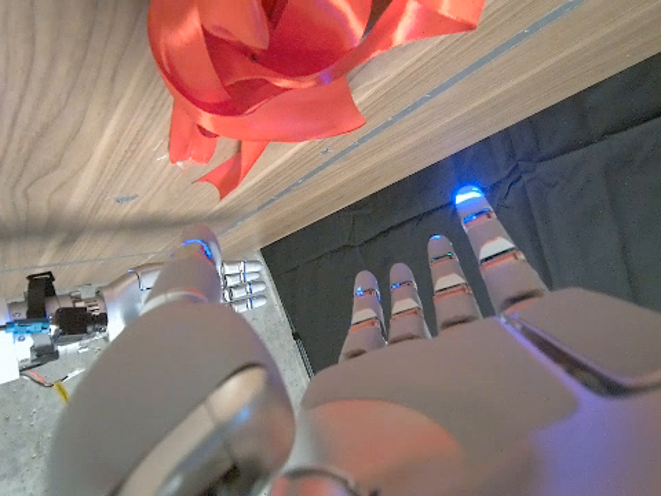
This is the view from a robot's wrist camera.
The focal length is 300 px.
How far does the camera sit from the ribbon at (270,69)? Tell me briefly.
From where the picture was taken, the ribbon at (270,69) is about 16.7 centimetres away.

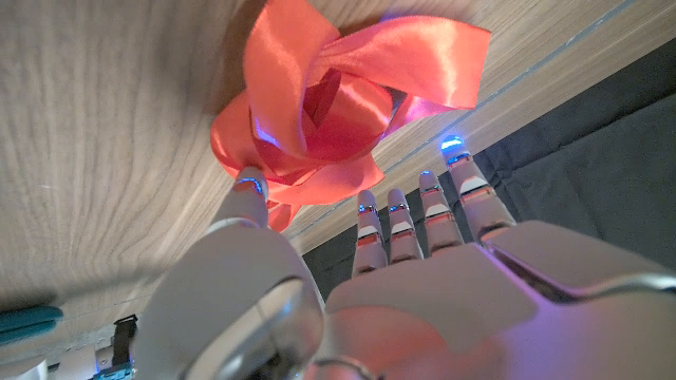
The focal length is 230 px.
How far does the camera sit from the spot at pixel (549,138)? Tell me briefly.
From where the picture was taken, the spot at pixel (549,138) is about 50.3 centimetres away.

